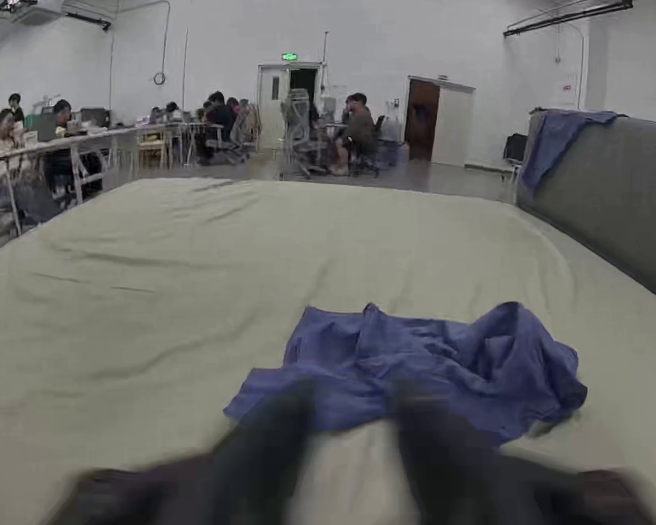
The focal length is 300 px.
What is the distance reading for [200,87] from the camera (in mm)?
6149

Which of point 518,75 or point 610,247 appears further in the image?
point 518,75

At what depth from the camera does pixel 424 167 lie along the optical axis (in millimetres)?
6176

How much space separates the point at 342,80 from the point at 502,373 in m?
7.240

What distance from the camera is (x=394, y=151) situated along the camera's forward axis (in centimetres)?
578.3

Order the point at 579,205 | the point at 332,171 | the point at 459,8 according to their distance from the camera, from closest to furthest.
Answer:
the point at 579,205 < the point at 332,171 < the point at 459,8

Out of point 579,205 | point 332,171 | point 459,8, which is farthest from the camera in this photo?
point 459,8

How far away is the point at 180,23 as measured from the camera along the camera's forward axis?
5.342m

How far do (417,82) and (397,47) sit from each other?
0.987 metres

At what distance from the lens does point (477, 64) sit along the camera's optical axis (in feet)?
18.567

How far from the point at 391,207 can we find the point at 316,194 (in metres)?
0.314

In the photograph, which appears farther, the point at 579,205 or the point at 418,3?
the point at 418,3

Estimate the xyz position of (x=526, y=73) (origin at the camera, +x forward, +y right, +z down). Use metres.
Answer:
(5.576, 5.099, -4.866)

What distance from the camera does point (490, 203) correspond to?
4.337 feet

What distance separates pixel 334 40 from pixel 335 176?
4.095 m

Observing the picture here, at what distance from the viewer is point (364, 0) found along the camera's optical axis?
516.6cm

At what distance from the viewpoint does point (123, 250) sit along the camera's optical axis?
637 mm

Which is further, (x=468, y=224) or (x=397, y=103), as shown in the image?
(x=397, y=103)

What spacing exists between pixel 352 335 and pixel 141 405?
0.923 ft

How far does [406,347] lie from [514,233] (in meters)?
0.817

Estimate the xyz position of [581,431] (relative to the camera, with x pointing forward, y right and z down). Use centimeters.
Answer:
(24.9, 31.3, 22.2)

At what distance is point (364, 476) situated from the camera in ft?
0.800

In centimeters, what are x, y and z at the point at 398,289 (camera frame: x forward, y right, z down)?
(56.5, 13.4, 5.3)
